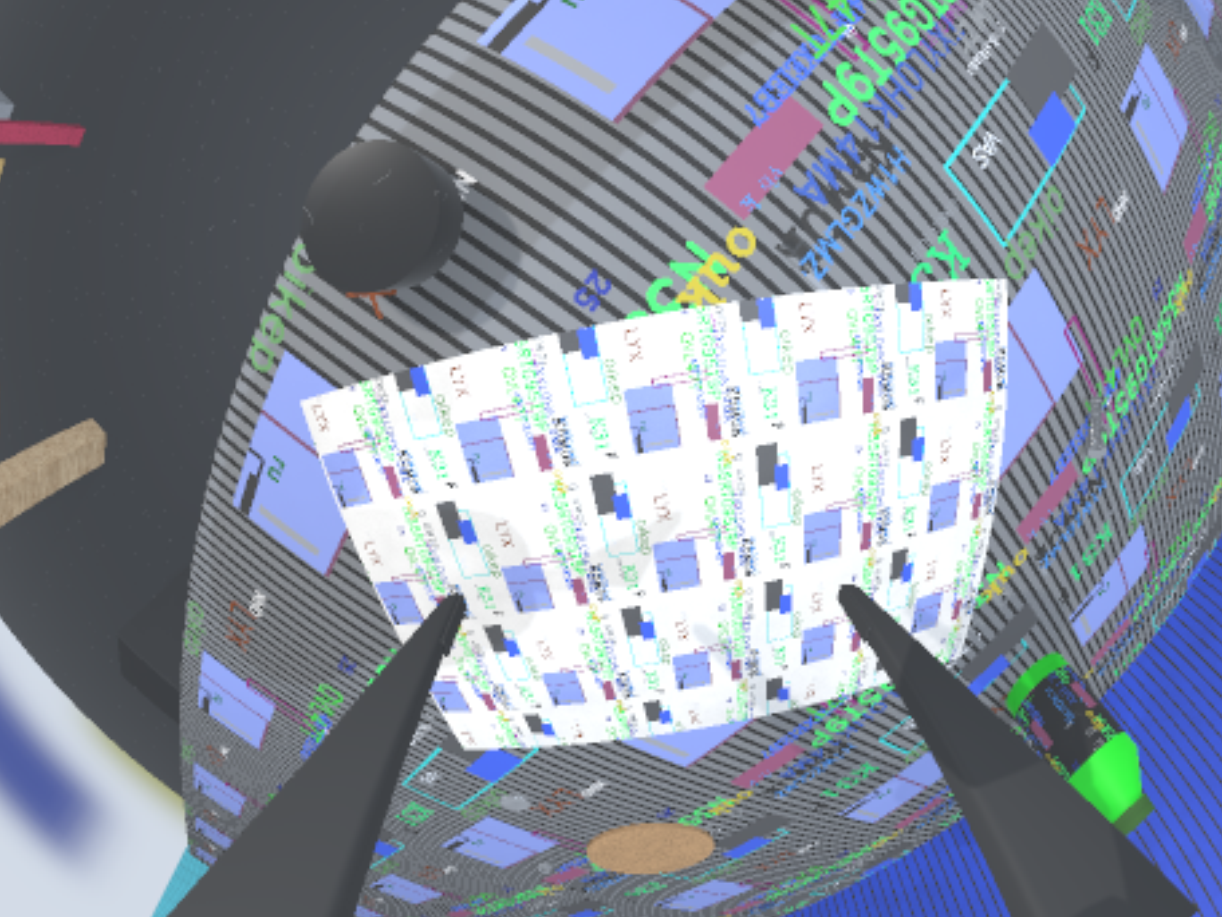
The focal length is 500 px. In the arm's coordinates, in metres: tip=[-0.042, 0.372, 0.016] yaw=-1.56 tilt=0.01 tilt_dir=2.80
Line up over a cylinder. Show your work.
Cylinder: at (381, 218)
Where the gripper would land: (639, 470)
Offset right in the picture: about -0.078 m
Offset up in the picture: about 0.093 m
Picture right, in the arm's axes = (cos(yaw), sin(yaw)) = (cos(-1.56), sin(-1.56)) = (0.011, -1.000)
Picture up, in the arm's axes = (-sin(yaw), cos(yaw)) = (1.000, 0.011)
Move = offset right * picture right + offset up * picture up = -0.078 * (0.011, -1.000) + 0.093 * (1.000, 0.011) = (0.092, 0.079) m
Target = tip + move = (-0.042, 0.372) + (0.092, 0.079) = (0.050, 0.451) m
Distance to move = sqrt(0.092^2 + 0.079^2) = 0.121 m
Lined up to begin with (within 0.02 m)? 0.121 >= 0.02, so no
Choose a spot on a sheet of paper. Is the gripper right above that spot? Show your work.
Sheet of paper: at (682, 505)
Where the gripper would land: (639, 470)
Offset right in the picture: about 0.017 m
Offset up in the picture: about -0.015 m
Picture right, in the arm's axes = (cos(yaw), sin(yaw)) = (cos(-1.56), sin(-1.56)) = (0.011, -1.000)
Picture up, in the arm's axes = (-sin(yaw), cos(yaw)) = (1.000, 0.011)
Move = offset right * picture right + offset up * picture up = 0.017 * (0.011, -1.000) + (-0.015) * (1.000, 0.011) = (-0.015, -0.017) m
Target = tip + move = (-0.042, 0.372) + (-0.015, -0.017) = (-0.057, 0.355) m
Distance to move = sqrt((-0.015)^2 + (-0.017)^2) = 0.023 m
Lined up (within 0.02 m)? 0.023 >= 0.02, so no
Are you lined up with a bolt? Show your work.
Bolt: at (1094, 430)
Where the gripper would land: (639, 470)
Offset right in the picture: about 0.237 m
Offset up in the picture: about 0.020 m
Picture right, in the arm's axes = (cos(yaw), sin(yaw)) = (cos(-1.56), sin(-1.56)) = (0.011, -1.000)
Picture up, in the arm's axes = (-sin(yaw), cos(yaw)) = (1.000, 0.011)
Move = offset right * picture right + offset up * picture up = 0.237 * (0.011, -1.000) + 0.020 * (1.000, 0.011) = (0.023, -0.237) m
Target = tip + move = (-0.042, 0.372) + (0.023, -0.237) = (-0.019, 0.135) m
Distance to move = sqrt(0.023^2 + (-0.237)^2) = 0.238 m
Lined up (within 0.02 m)? 0.238 >= 0.02, so no
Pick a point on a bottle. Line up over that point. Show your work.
Bottle: at (1078, 738)
Where the gripper would land: (639, 470)
Offset right in the picture: about 0.276 m
Offset up in the picture: about -0.157 m
Picture right, in the arm's axes = (cos(yaw), sin(yaw)) = (cos(-1.56), sin(-1.56)) = (0.011, -1.000)
Picture up, in the arm's axes = (-sin(yaw), cos(yaw)) = (1.000, 0.011)
Move = offset right * picture right + offset up * picture up = 0.276 * (0.011, -1.000) + (-0.157) * (1.000, 0.011) = (-0.154, -0.278) m
Target = tip + move = (-0.042, 0.372) + (-0.154, -0.278) = (-0.196, 0.094) m
Distance to move = sqrt((-0.154)^2 + (-0.278)^2) = 0.318 m
Lined up to begin with (within 0.02 m)? 0.318 >= 0.02, so no
